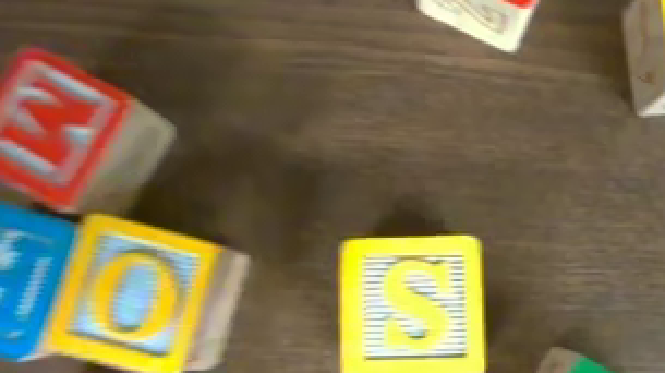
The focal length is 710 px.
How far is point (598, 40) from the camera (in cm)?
20.0
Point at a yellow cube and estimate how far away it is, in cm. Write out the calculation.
Location: (153, 284)
Opposite edges: (63, 279), (230, 323)
Size in pixels = √((230 − 63)² + (323 − 279)²) = 173 px
Actual size ≈ 4.0 cm
Depth = focal length × actual size ÷ size in pixels = 710 × 4.0 ÷ 173 = 16.4 cm
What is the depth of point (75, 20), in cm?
20.0
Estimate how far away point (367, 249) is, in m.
0.157
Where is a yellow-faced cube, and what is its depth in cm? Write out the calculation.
Location: (408, 278)
Opposite edges: (341, 308), (482, 308)
Size in pixels = 482 − 341 = 141 px
Actual size ≈ 3.1 cm
Depth = focal length × actual size ÷ size in pixels = 710 × 3.1 ÷ 141 = 15.6 cm
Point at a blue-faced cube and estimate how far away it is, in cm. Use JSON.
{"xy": [3, 245], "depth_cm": 15.6}
